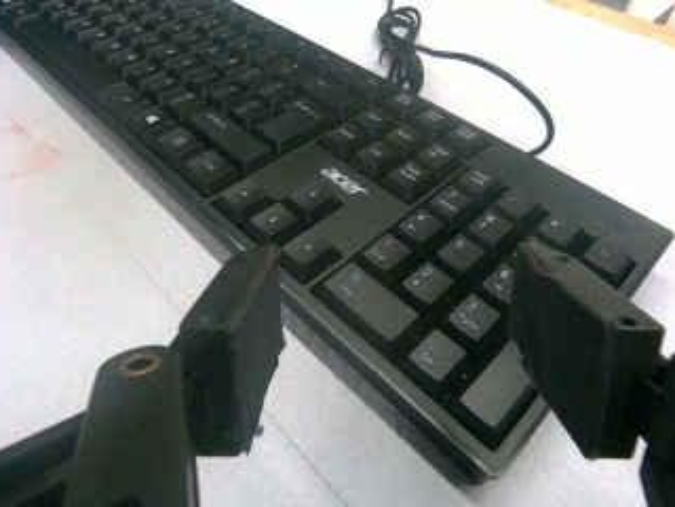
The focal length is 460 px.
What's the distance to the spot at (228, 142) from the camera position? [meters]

0.207 meters

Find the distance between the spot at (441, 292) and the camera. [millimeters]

153 millimeters

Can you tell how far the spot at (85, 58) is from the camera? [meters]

0.258 meters

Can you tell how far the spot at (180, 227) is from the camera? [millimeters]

199 millimeters

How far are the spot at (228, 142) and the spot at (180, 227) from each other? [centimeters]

4.3 centimeters

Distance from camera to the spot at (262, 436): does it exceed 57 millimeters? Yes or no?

Yes

